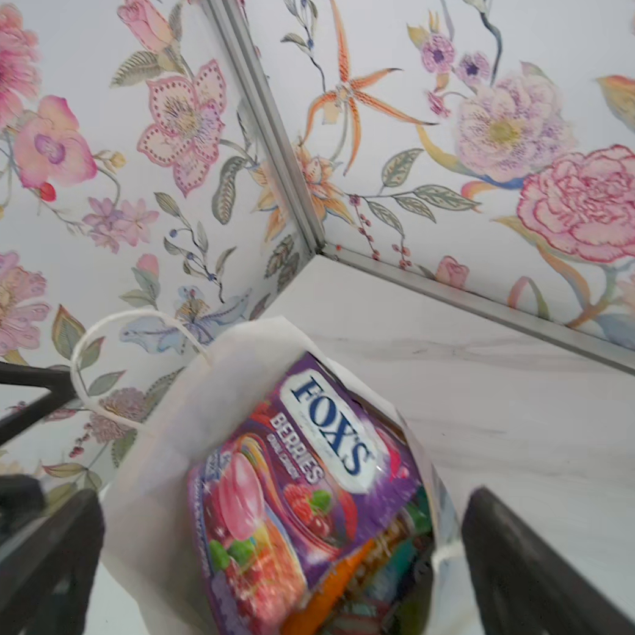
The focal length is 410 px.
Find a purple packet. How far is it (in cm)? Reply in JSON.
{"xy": [312, 476], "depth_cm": 25.7}
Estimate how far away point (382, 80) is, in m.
0.486
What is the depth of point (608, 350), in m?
0.478
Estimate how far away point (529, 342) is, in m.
0.506
